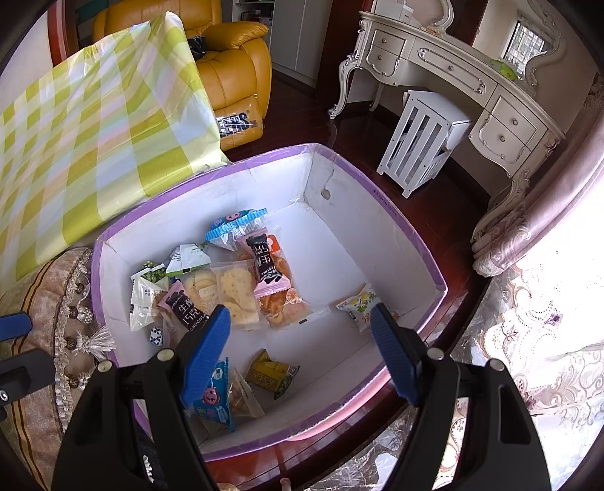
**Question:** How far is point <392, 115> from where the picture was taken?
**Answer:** The camera's distance to point <392, 115> comes out to 143.7 cm.

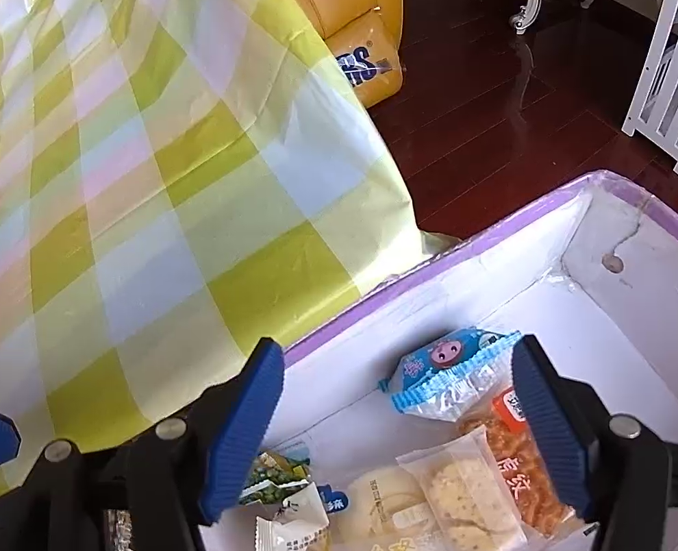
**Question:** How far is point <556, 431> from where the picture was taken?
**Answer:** The camera's distance to point <556, 431> comes out to 7.6 cm.

